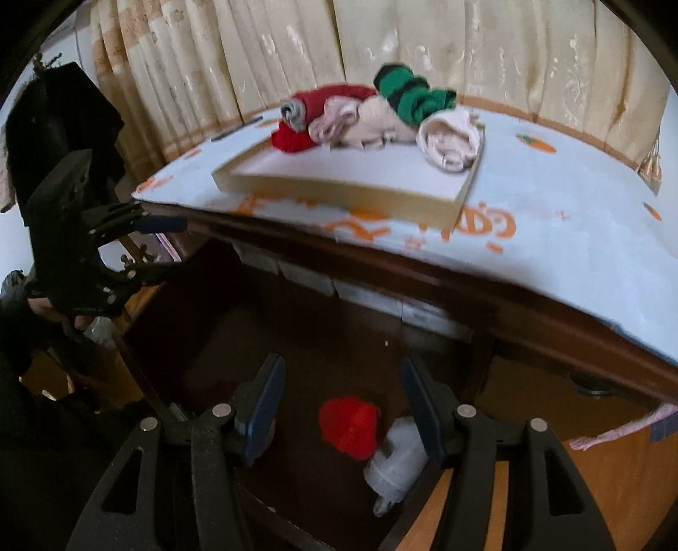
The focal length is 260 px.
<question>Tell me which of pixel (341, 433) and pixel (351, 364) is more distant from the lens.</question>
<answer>pixel (351, 364)</answer>
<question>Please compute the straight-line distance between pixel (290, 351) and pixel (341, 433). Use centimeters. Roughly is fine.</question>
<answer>13</answer>
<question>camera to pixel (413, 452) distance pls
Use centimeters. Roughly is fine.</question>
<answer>19</answer>
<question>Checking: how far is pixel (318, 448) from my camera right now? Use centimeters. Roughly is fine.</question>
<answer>25</answer>
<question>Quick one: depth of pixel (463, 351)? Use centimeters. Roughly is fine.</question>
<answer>29</answer>
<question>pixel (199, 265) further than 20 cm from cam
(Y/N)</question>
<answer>Y.</answer>
